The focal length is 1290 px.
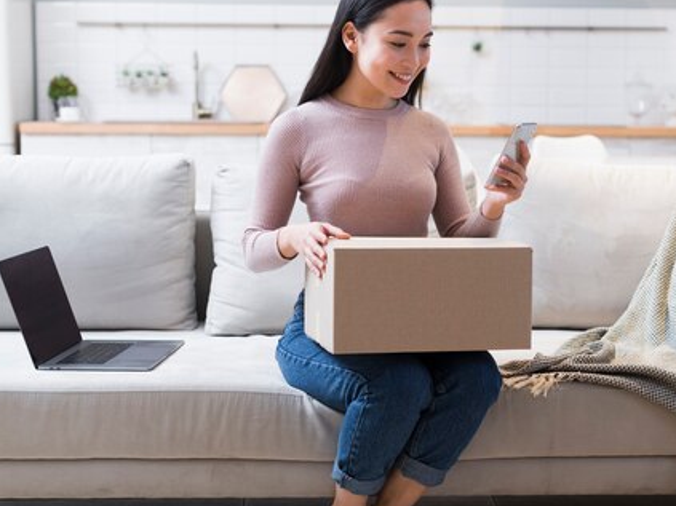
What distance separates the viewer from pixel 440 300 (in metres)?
2.24

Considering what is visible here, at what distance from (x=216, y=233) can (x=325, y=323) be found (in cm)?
97

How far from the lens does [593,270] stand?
311 cm

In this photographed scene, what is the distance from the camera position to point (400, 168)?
8.31 feet

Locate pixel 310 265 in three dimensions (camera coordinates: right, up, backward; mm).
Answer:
(-49, -23, -2335)

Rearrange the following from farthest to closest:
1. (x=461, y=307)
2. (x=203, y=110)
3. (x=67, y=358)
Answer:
(x=203, y=110) > (x=67, y=358) > (x=461, y=307)

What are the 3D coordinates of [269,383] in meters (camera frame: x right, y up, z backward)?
(-0.13, -0.25, -2.50)

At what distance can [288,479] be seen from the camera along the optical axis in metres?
2.49

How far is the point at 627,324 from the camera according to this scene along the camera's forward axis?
2878mm

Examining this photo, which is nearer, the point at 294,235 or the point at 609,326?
the point at 294,235

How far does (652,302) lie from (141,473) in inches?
45.9

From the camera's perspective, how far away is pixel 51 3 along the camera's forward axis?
6.08 metres

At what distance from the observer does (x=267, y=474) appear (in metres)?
2.49

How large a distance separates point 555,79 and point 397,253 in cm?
420

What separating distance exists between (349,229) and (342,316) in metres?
0.34

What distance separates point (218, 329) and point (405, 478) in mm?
836

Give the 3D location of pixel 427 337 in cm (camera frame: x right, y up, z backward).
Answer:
(16, -15, -225)

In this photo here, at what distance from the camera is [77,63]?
20.1ft

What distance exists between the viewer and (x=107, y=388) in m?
2.48

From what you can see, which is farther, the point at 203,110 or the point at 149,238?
the point at 203,110

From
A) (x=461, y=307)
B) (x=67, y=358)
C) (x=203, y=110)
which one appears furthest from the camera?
(x=203, y=110)

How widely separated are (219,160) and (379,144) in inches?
123

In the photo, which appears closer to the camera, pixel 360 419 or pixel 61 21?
pixel 360 419
